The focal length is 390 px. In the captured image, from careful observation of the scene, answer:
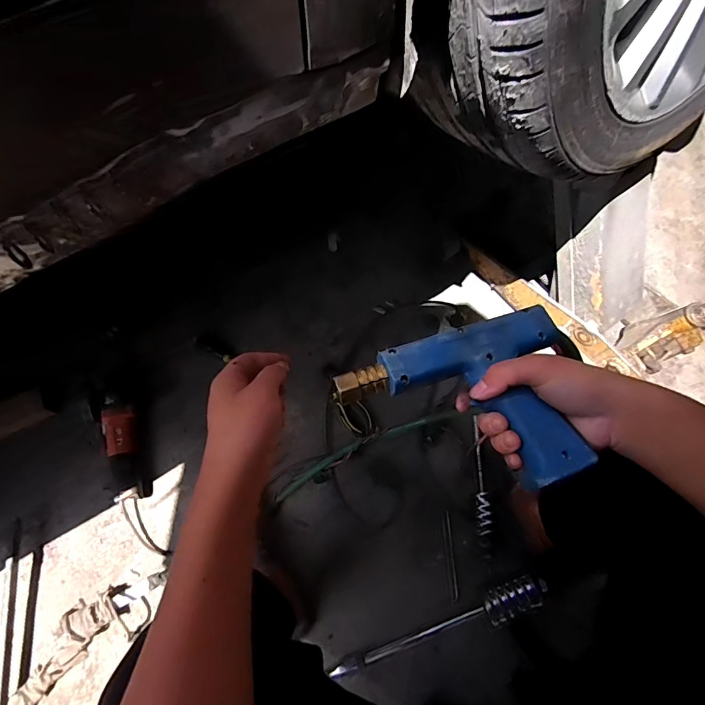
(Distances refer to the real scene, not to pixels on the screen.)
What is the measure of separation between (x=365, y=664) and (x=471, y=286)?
0.853 meters

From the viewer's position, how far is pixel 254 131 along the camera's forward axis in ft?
1.055

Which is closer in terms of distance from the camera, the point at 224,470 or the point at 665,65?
the point at 224,470

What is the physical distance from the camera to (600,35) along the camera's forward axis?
34.1 cm

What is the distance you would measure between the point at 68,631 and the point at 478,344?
0.917 metres

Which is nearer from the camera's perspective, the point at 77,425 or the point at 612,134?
the point at 612,134

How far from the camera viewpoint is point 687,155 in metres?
1.201

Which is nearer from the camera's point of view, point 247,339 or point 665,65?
point 665,65

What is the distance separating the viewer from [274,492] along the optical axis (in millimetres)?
819

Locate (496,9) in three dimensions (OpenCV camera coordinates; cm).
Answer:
(11.3, -26.9, 30.3)

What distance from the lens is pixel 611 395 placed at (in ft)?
0.981

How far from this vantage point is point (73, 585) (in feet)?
2.576

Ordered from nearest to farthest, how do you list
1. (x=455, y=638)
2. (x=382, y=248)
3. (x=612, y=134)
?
1. (x=612, y=134)
2. (x=455, y=638)
3. (x=382, y=248)

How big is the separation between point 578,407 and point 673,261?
1.029 metres

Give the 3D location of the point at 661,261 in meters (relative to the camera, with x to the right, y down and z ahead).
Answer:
(0.832, -0.247, 1.042)

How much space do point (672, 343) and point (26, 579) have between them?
1.395 m

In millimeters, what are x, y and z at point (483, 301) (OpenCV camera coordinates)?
(337, -131, 994)

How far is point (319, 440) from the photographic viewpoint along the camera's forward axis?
863 millimetres

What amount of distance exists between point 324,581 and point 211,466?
585mm

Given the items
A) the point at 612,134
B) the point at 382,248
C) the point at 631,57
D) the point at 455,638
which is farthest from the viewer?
the point at 382,248

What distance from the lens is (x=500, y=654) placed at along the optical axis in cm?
69.6

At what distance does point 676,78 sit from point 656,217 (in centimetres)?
74.6

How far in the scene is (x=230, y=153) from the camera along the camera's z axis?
0.325 m
